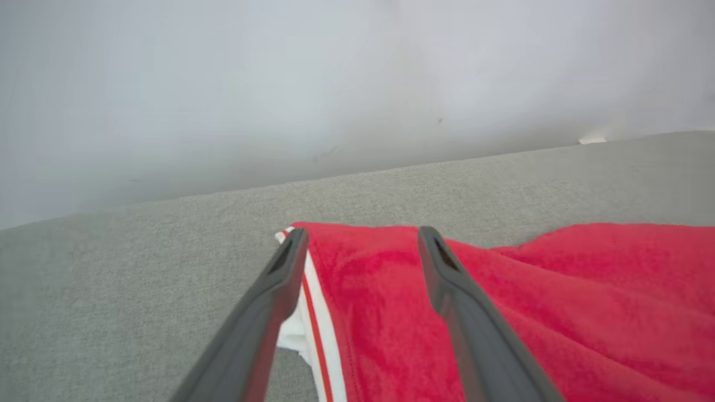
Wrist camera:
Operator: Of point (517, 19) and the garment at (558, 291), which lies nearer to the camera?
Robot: I'd say the garment at (558, 291).
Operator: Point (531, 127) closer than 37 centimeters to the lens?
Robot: nope
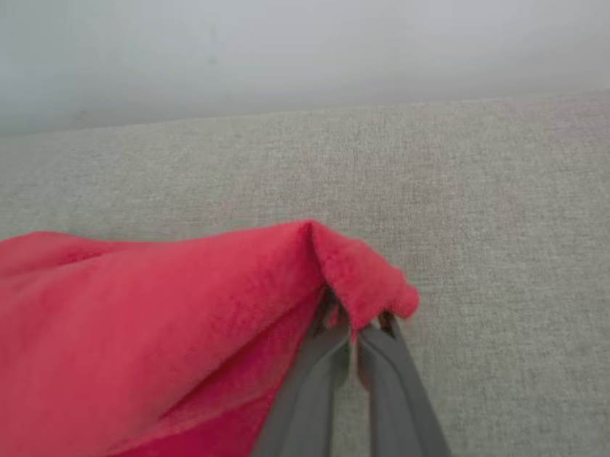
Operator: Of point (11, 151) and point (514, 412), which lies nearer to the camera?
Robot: I'd say point (514, 412).
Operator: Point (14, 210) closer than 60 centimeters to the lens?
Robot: yep
